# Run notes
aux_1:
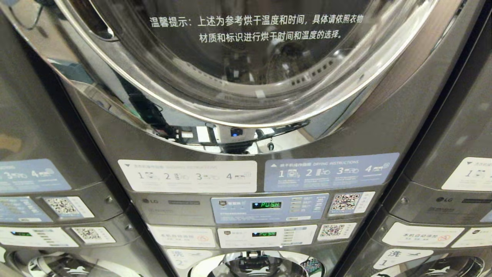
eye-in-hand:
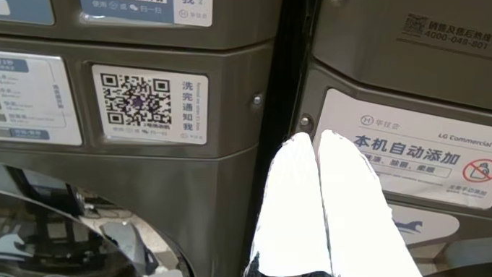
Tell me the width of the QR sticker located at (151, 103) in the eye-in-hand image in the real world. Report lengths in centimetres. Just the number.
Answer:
10.2
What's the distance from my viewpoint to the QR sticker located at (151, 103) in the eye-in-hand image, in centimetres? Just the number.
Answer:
44.0
